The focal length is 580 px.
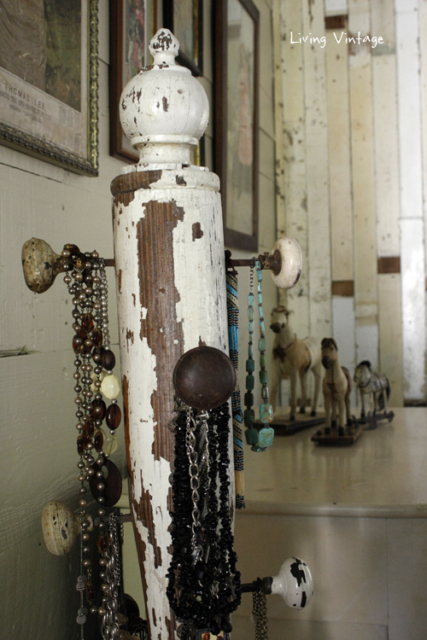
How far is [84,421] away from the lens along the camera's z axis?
0.59 metres

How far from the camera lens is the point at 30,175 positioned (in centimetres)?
81

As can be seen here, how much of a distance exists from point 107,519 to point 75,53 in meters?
0.71

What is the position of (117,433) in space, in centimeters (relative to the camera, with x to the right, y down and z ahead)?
(-18, 22, 110)

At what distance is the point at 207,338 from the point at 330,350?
0.90 meters

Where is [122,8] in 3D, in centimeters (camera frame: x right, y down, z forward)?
(-17, -57, 106)

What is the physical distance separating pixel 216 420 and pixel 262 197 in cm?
190

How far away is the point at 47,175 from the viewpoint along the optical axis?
33.6 inches

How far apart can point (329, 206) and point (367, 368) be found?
1051 millimetres

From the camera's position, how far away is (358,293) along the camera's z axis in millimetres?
2445

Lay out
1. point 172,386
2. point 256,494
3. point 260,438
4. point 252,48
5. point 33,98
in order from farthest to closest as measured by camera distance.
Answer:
point 252,48, point 256,494, point 33,98, point 260,438, point 172,386

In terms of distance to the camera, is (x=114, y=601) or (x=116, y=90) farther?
(x=116, y=90)

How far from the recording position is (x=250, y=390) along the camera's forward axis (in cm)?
62

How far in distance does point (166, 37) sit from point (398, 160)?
2.06 meters

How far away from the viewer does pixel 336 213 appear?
246cm

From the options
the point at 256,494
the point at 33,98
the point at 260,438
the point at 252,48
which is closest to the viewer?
the point at 260,438

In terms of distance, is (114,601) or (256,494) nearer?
(114,601)

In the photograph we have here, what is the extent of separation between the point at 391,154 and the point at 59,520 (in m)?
2.22

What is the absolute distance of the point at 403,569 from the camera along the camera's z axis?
873mm

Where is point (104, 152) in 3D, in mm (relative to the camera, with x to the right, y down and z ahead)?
(-196, -303, 1043)

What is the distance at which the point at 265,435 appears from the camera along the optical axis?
63 cm

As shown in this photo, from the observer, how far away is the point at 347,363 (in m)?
2.46

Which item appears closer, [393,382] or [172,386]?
[172,386]
